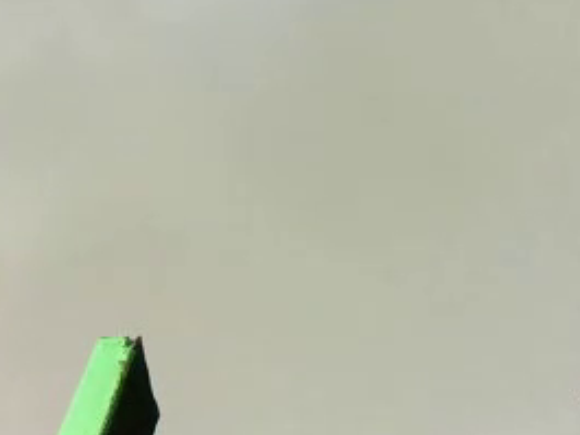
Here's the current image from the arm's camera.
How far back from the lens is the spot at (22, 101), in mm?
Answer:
Roughly 571 mm from the viewpoint.
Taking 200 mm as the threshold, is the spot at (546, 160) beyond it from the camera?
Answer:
yes
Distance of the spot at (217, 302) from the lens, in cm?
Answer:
38.5 cm.
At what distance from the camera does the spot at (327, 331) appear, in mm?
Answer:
Looks like 348 mm.
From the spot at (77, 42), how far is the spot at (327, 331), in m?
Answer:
Roughly 0.341 m in a straight line.
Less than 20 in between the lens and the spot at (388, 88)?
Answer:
yes
